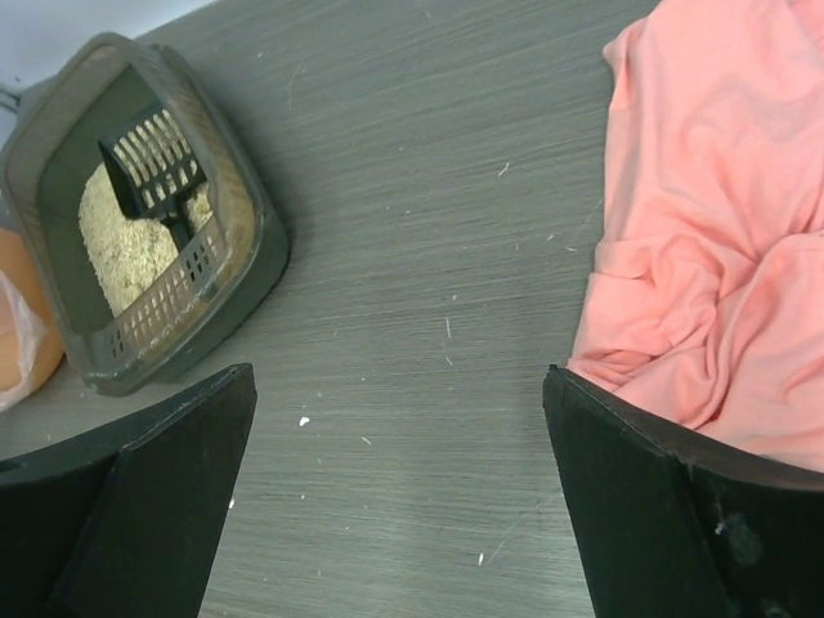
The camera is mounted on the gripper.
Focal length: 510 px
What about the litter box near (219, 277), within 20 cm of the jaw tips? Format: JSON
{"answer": false}

